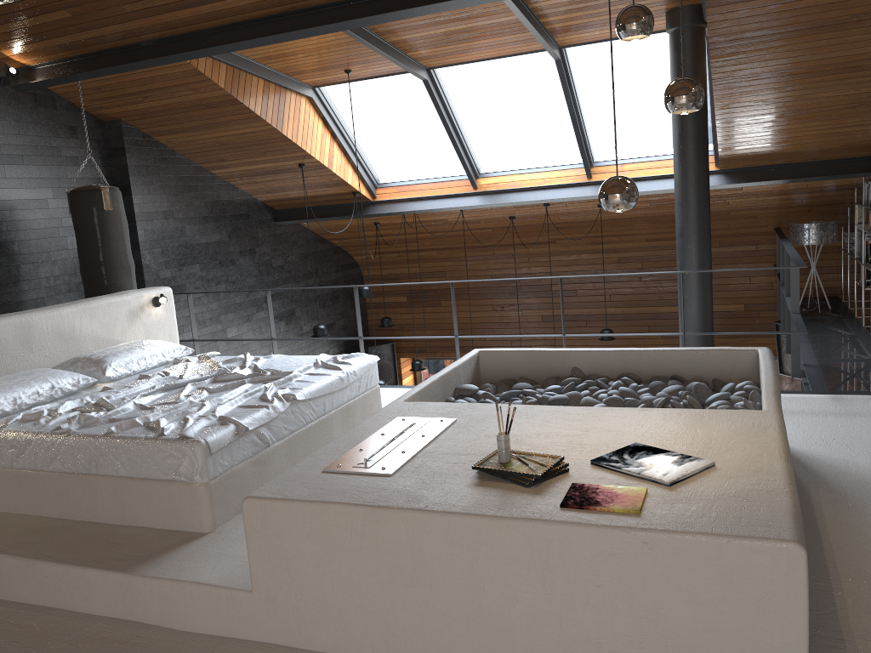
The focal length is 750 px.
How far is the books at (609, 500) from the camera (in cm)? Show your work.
Opposite edges: (565, 495), (643, 501)
Physical size ≈ 25.6 cm
Size in pixels = sqrt((643 - 565)^2 + (501 - 495)^2) = 78 px
Depth = focal length * physical size / size in pixels = 750 * 25.6 / 78 = 246.2 cm
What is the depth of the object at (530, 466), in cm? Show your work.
Opposite edges: (481, 460), (567, 471)
Physical size ≈ 31.9 cm
Size in pixels = sqrt((567 - 481)^2 + (471 - 460)^2) = 87 px
Depth = focal length * physical size / size in pixels = 750 * 31.9 / 87 = 275.0 cm
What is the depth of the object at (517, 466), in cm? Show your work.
Opposite edges: (473, 467), (563, 456)
Physical size ≈ 33.1 cm
Size in pixels = sqrt((563 - 473)^2 + (467 - 456)^2) = 91 px
Depth = focal length * physical size / size in pixels = 750 * 33.1 / 91 = 272.8 cm
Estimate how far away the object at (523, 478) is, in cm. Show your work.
Opposite edges: (477, 470), (567, 465)
Physical size ≈ 33.0 cm
Size in pixels = sqrt((567 - 477)^2 + (470 - 465)^2) = 90 px
Depth = focal length * physical size / size in pixels = 750 * 33.0 / 90 = 275.0 cm
